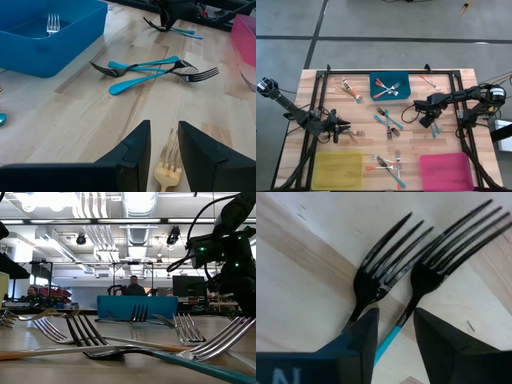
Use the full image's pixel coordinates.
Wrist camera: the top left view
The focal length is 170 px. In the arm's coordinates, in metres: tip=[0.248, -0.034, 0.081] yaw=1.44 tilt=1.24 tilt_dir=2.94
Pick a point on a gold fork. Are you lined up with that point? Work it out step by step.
Gold fork: at (168, 163)
Spot straight below the gripper: (140, 190)
Offset right in the image ~ 0.030 m
Offset up in the image ~ 0.029 m
Image right, in the arm's axes = (cos(yaw), sin(yaw)) = (cos(1.44), sin(1.44)) = (0.130, 0.991)
Image up, in the arm's axes = (-sin(yaw), cos(yaw)) = (-0.991, 0.130)
Move = offset right * image right + offset up * image up = 0.030 * (0.130, 0.991) + 0.029 * (-0.991, 0.130) = (-0.025, 0.034) m
Target = tip + move = (0.248, -0.034) + (-0.025, 0.034) = (0.223, 0.000) m
Length of the move = sqrt((-0.025)**2 + 0.034**2) = 0.042 m
Lined up (within 0.02 m)? 0.042 >= 0.02, so no
